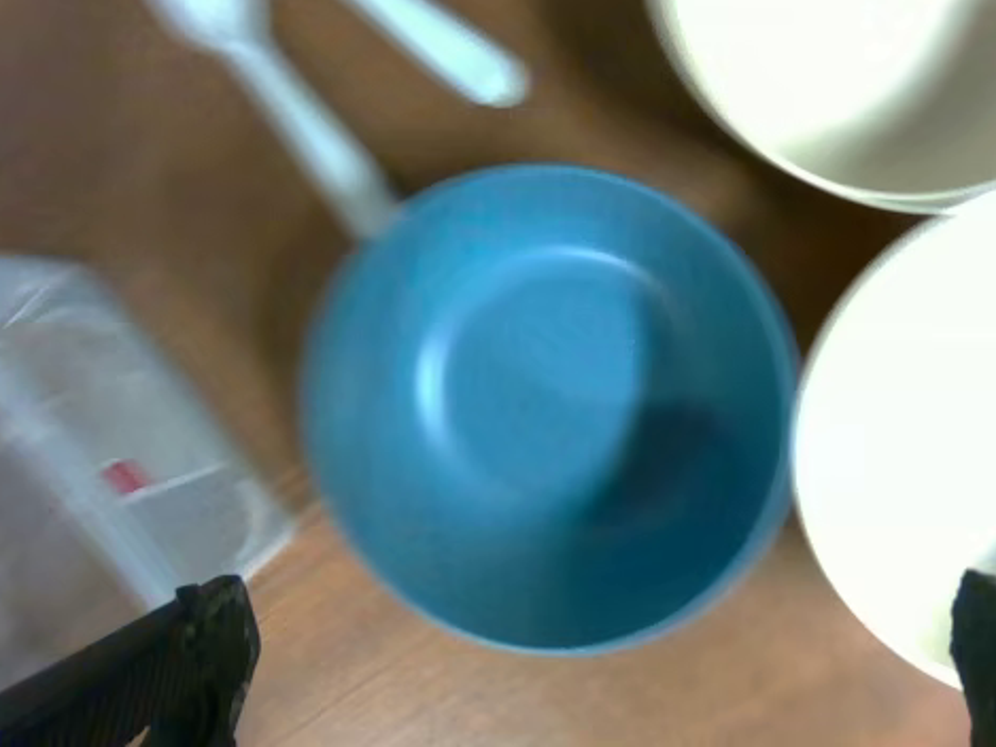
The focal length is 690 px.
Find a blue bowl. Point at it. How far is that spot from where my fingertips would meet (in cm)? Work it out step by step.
Where the fingertips would meet: pixel (585, 615), depth ≈ 9.5 cm
Blue bowl: pixel (546, 385), depth ≈ 29.5 cm
Forward = object depth − fingertip depth = 29.5 − 9.5 = 20.0 cm
Right of the fingertips ≈ -1.7 cm
Down from the fingertips ≈ -2.5 cm
Distance = √(forward² + right² + down²) = √(20.0² + (-1.7)² + (-2.5)²) = 20.2 cm
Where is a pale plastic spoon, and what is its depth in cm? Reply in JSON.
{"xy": [317, 139], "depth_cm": 29.4}
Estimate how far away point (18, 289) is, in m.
0.319
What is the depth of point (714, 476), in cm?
28.1
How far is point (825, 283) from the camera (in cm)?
28.0
